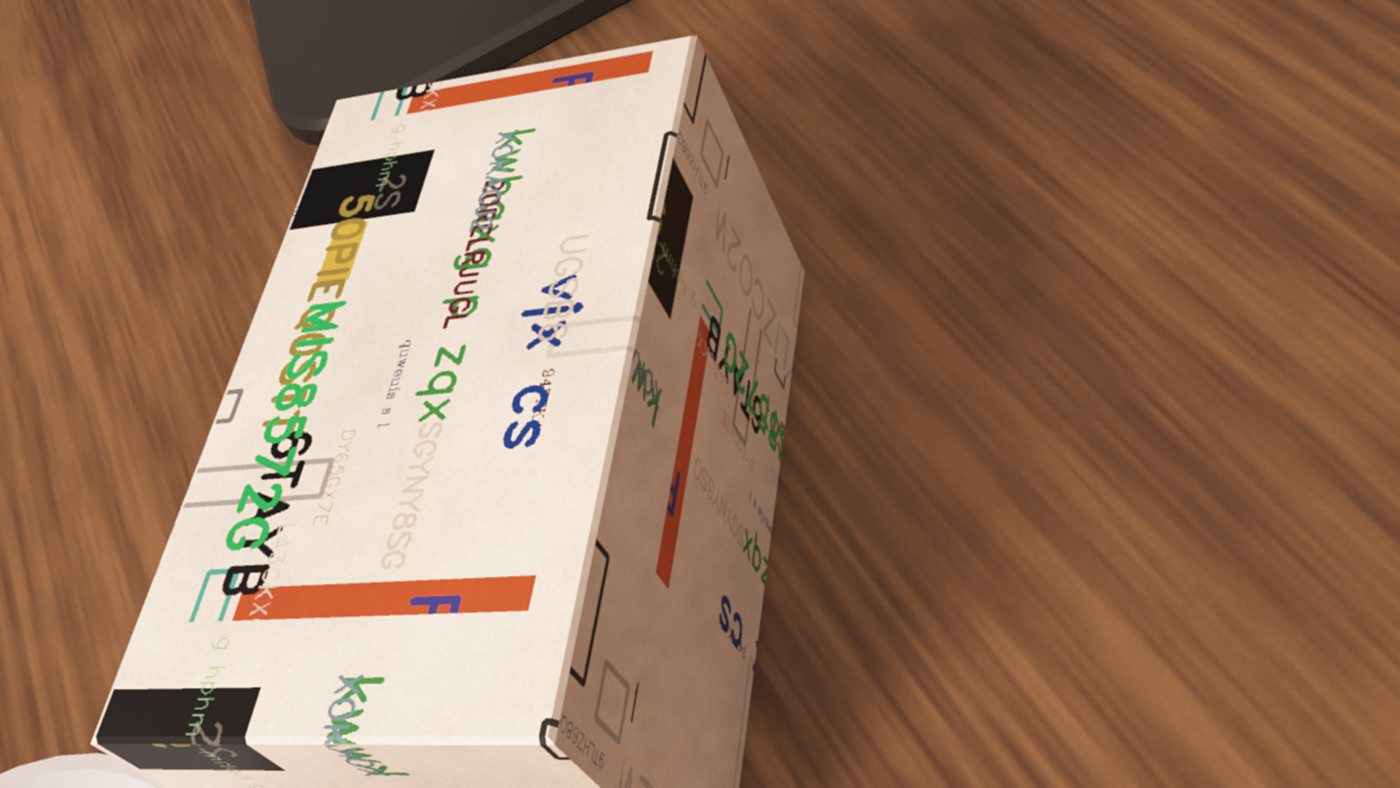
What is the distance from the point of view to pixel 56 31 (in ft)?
1.577

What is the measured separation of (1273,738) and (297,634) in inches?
5.71

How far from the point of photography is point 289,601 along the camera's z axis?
0.214 metres

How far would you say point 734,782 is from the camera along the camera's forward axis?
0.802 ft

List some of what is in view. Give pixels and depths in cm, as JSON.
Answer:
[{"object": "box", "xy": [488, 454], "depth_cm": 21.7}]

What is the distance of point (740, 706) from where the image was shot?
25.0 centimetres

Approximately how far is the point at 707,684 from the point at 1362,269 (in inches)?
5.43

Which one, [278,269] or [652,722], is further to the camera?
[278,269]

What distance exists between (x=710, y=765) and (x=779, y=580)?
43 millimetres

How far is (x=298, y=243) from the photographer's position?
0.261 m

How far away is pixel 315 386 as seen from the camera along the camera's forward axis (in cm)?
23.8

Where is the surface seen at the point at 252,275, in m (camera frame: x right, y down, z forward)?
(-0.113, -0.030, 0.372)

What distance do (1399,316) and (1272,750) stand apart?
0.271 ft

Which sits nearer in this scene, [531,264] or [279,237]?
[531,264]

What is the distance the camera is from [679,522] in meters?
0.231

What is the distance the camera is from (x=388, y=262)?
0.820 feet

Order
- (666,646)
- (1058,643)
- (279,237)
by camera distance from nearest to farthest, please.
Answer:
(666,646), (1058,643), (279,237)

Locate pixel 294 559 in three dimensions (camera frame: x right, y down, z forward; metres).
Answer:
(-0.060, 0.024, 0.218)
